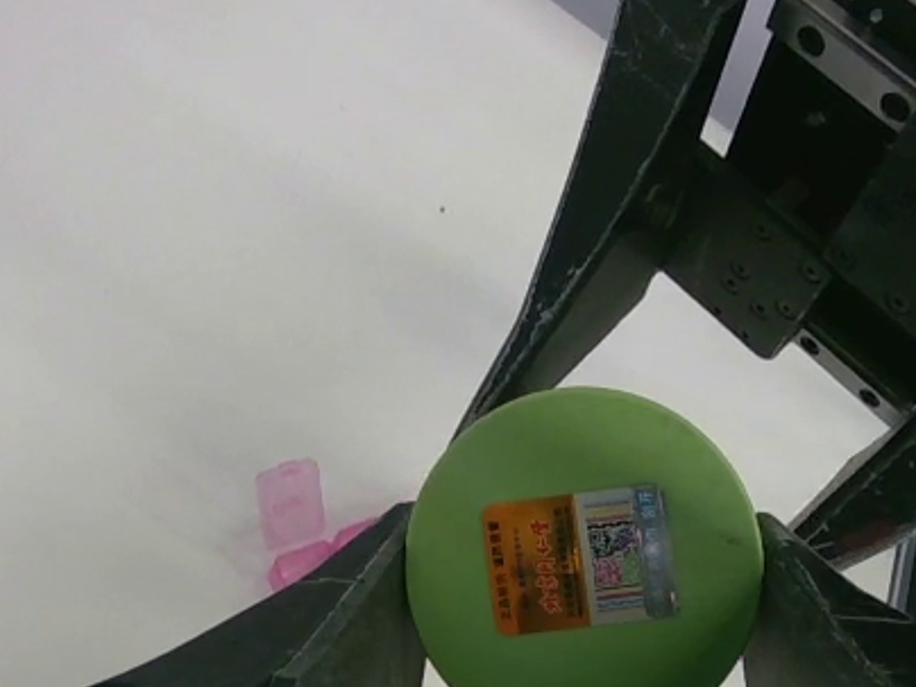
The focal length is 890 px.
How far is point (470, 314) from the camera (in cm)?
52.1
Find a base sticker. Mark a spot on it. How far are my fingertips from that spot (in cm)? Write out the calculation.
Where the fingertips would meet: pixel (581, 535), depth ≈ 14.9 cm
Base sticker: pixel (577, 561), depth ≈ 12.1 cm
Ahead = object depth − fingertip depth = 12.1 − 14.9 = -2.8 cm
Right of the fingertips ≈ -0.1 cm
Down from the fingertips ≈ 0.0 cm
Distance = √(ahead² + right² + down²) = √((-2.8)² + (-0.1)² + 0.0²) = 2.8 cm
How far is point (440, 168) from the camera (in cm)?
56.3
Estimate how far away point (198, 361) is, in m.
0.433
